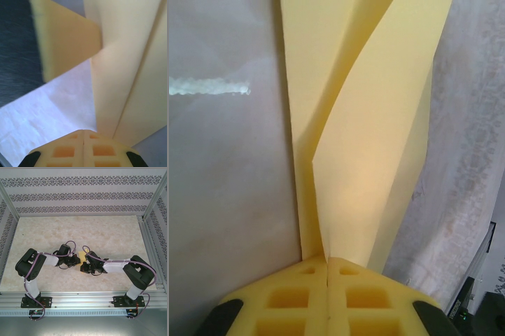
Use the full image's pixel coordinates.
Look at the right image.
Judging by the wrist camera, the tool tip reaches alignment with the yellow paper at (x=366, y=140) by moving up.
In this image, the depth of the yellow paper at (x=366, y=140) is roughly 10 cm.
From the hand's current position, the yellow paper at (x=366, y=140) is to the right.
